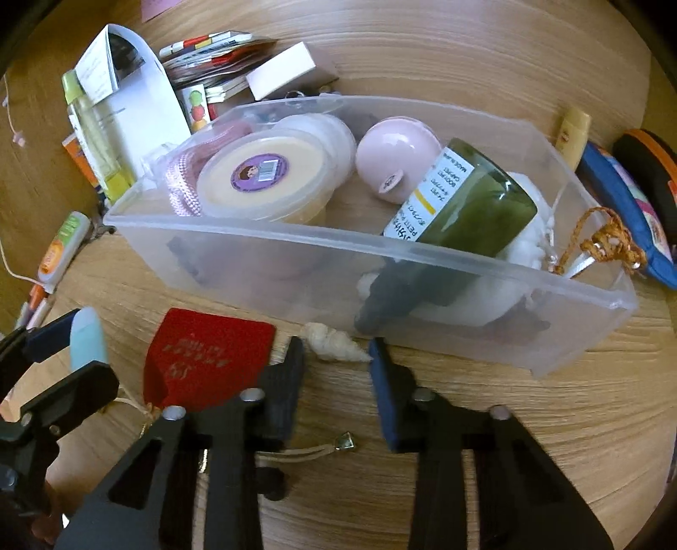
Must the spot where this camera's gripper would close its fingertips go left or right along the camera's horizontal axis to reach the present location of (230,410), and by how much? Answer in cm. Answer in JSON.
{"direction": "left", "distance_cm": 3.3}

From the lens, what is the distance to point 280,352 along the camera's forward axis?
0.435 feet

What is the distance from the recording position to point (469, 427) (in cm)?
6.0

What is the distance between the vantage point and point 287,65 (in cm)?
17.8

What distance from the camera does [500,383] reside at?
0.356 ft

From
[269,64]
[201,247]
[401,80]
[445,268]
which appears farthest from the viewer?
[401,80]

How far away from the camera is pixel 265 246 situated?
8.3 centimetres

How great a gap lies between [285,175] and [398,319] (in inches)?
3.14

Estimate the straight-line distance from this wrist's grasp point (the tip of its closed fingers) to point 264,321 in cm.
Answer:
4.5

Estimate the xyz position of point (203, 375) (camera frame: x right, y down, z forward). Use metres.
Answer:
(-0.068, 0.049, 0.119)

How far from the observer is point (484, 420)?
0.204ft

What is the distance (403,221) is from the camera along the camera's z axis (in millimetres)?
88

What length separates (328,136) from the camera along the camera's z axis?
0.153 metres

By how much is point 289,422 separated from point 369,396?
5.5cm

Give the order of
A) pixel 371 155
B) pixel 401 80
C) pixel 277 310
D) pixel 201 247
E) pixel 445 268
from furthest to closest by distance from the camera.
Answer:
1. pixel 401 80
2. pixel 371 155
3. pixel 277 310
4. pixel 201 247
5. pixel 445 268

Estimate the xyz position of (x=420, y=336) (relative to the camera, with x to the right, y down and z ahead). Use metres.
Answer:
(0.039, 0.024, 0.111)

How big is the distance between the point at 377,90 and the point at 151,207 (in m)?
0.261

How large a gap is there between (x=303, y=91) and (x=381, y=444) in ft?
0.956

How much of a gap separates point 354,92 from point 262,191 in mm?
234

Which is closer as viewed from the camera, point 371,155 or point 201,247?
point 201,247

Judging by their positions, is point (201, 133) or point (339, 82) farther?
point (339, 82)

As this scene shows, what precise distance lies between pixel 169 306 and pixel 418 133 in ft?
0.668

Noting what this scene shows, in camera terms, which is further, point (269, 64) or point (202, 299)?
point (269, 64)

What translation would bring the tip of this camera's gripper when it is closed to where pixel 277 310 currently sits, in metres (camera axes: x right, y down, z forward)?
(-0.031, -0.021, 0.005)

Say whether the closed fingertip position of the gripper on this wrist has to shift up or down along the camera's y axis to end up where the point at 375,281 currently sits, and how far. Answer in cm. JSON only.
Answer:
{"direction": "up", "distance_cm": 3.6}

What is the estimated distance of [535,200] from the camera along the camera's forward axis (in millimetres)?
88

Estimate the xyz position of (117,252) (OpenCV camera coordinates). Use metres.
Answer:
(-0.225, -0.030, 0.201)
